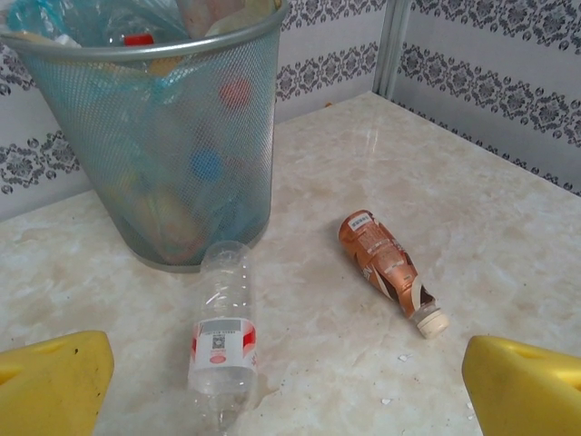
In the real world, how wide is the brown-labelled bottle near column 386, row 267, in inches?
2.1

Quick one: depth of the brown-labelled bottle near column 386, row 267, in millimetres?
405

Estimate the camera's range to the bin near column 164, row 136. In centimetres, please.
29.7

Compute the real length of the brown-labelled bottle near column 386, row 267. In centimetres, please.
16.3

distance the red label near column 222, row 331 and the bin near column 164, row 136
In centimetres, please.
18.2

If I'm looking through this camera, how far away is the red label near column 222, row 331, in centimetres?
33.3

